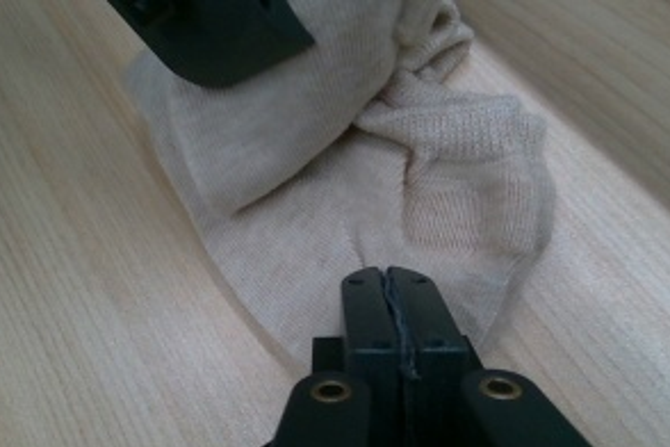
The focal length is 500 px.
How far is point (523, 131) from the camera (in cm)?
9.8
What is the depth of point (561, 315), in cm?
11.0
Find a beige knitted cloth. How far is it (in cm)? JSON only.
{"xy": [320, 199], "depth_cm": 10.9}
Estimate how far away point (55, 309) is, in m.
0.129
